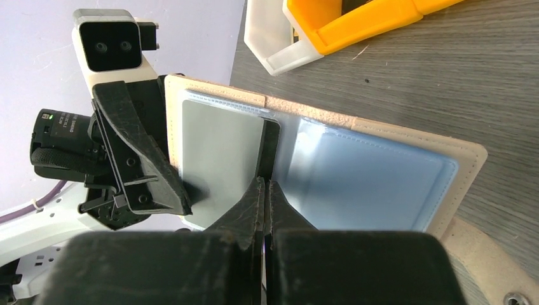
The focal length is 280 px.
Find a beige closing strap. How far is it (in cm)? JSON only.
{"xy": [500, 277], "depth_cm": 17.7}
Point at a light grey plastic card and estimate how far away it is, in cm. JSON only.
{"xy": [361, 181], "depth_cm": 12.1}
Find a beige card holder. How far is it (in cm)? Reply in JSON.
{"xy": [470, 246], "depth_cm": 19.3}
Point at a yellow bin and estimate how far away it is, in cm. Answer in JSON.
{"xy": [334, 30], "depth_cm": 27.4}
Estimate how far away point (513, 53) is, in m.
0.18
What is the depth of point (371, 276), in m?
0.03
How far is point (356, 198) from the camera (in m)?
0.12
